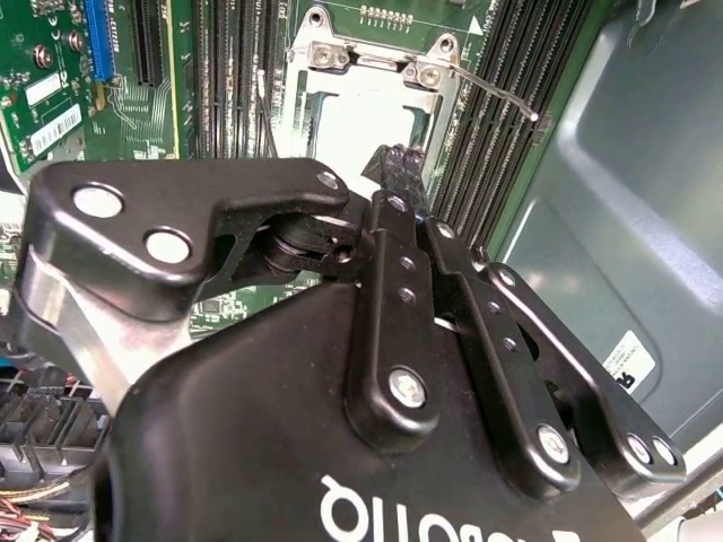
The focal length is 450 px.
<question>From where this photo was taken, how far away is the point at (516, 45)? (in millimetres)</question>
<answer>roughly 192 mm</answer>
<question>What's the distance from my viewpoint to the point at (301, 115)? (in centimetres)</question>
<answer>roughly 20.7 cm</answer>
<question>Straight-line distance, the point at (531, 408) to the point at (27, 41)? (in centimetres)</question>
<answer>roughly 17.8 cm</answer>
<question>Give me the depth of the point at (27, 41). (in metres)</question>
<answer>roughly 0.140 m</answer>
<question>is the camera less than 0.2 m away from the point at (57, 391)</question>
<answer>no</answer>
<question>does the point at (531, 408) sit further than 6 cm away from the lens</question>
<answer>yes</answer>
